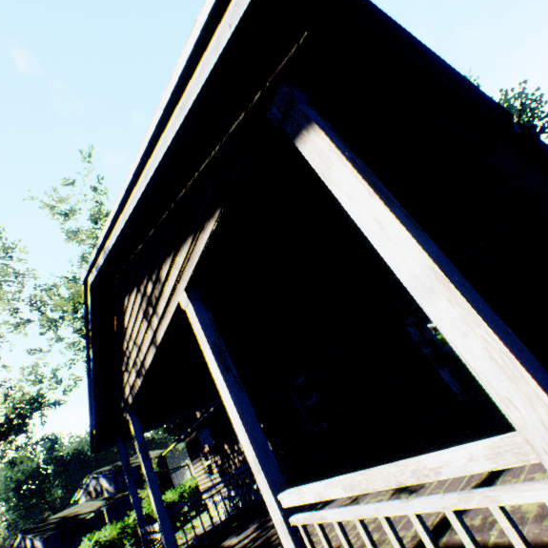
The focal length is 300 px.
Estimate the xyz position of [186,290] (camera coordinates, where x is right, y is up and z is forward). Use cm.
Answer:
(-110, -20, 377)

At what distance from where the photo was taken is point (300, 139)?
210cm

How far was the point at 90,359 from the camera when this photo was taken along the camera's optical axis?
6972mm

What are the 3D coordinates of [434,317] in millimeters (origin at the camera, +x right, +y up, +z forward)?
(804, -223, 1548)

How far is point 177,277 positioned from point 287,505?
276cm

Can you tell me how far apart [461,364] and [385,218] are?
16876 mm

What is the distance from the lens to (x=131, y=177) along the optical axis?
2979 mm

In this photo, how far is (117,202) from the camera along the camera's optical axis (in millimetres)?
3445

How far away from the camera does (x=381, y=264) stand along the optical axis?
692 centimetres

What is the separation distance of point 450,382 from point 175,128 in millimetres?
6776

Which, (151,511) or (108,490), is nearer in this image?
(151,511)

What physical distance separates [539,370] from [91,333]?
7.38m

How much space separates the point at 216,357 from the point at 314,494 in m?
1.63

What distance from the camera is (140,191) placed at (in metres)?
3.08

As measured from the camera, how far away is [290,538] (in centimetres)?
267

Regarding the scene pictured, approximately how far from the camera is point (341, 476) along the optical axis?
2.28m

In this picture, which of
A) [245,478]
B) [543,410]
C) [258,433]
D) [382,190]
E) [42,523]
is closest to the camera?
[543,410]

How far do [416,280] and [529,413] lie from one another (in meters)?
0.72

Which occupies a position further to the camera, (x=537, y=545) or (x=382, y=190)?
(x=537, y=545)

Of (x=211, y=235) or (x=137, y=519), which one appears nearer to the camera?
(x=211, y=235)

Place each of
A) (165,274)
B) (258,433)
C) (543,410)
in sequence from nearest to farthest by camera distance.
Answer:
(543,410) < (258,433) < (165,274)

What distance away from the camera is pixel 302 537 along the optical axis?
107 inches

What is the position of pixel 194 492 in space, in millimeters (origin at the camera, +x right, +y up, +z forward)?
(-6399, -17597, 23741)
